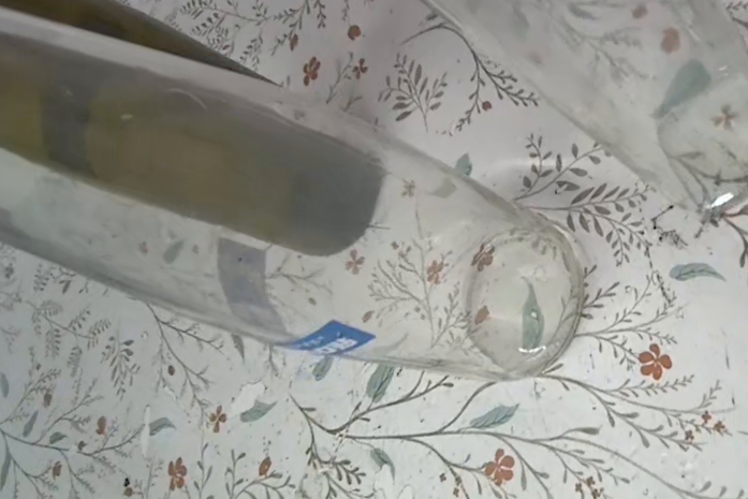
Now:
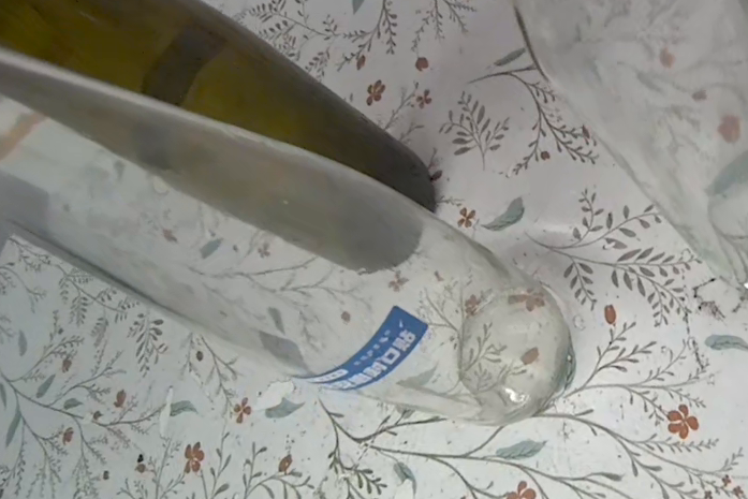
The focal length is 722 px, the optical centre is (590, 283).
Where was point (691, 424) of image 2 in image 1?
[664, 363]
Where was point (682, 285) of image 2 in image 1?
[639, 219]
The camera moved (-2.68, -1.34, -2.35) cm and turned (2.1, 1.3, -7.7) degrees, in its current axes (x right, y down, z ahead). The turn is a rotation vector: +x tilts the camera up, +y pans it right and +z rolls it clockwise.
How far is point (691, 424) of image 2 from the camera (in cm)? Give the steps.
Match in image 1: (664, 363)
Lens distortion: small, but non-square pixels can throw off triangulation
Estimated depth ≈ 32.8 cm
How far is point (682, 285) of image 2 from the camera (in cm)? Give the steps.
Match in image 1: (639, 219)
Lens distortion: small
With the camera's turn undone = (639, 219) rotated by (-2.1, -1.3, 7.7) degrees = (629, 252)
Disparity in x = 629 - 682 = -53 px
Pixels from centre = 629 - 590 = 39 px
Depth = (focal length * move right - pixels from centre * move ahead) / disparity = (722 * (-2.68) - 39 * (-2.35)) / (-53) = (-1934.96 - (-91.65)) / (-53) = -1843.31 / (-53) = 34.8 cm
